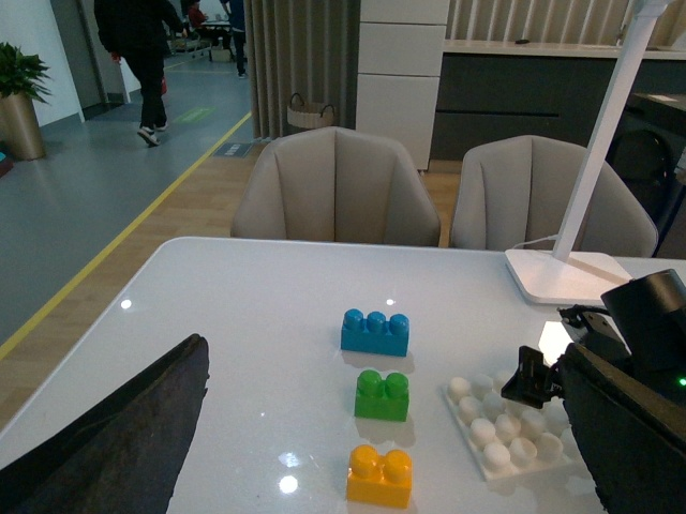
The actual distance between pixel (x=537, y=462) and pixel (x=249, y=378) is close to 0.360 meters.
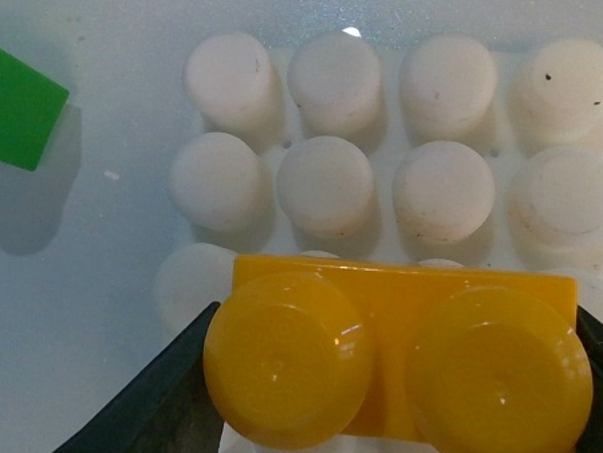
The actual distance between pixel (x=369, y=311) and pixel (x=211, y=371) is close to 0.027 meters.
